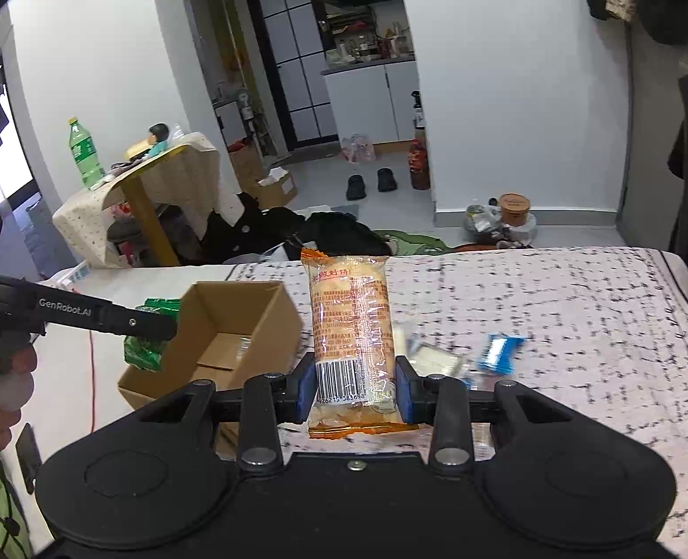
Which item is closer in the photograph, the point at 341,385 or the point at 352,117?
the point at 341,385

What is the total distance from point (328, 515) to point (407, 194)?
1.878 m

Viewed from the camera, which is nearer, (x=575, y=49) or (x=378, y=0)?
(x=575, y=49)

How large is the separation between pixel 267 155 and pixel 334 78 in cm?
121.2

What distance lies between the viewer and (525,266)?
44.2 centimetres

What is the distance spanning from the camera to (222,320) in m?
0.479

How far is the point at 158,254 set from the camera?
1.034m

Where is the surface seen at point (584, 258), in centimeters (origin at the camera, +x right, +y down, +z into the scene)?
(37.3, -3.4, 41.2)

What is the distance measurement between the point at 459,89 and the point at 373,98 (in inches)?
53.73

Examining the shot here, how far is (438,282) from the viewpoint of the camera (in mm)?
476

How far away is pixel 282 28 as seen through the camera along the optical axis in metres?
2.423

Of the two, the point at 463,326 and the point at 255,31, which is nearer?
the point at 463,326

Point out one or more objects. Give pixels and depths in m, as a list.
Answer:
- orange-ended biscuit pack (352, 336): 0.137 m

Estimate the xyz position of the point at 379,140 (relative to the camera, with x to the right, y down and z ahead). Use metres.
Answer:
(0.277, -1.120, 2.479)

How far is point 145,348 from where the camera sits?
20.4 centimetres

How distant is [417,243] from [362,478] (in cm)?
140.7

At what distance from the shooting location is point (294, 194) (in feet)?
7.121

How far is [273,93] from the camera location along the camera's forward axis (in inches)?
112.46
